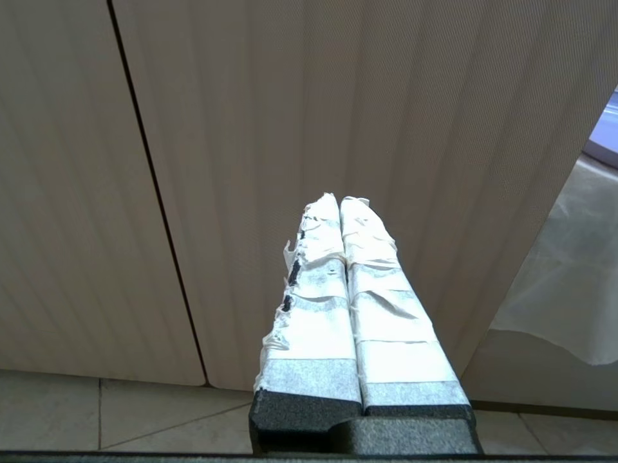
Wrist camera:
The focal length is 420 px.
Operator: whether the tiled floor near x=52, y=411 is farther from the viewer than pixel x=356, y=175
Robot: Yes.
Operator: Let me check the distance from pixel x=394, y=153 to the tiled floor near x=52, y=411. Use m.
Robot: 0.72
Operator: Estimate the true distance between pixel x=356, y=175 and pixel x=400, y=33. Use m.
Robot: 0.14
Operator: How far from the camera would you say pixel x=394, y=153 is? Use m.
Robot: 0.41
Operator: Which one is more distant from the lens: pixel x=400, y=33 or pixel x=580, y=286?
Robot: pixel x=580, y=286
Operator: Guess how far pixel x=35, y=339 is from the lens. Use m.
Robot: 0.65
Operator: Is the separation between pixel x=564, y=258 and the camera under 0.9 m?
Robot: Yes.
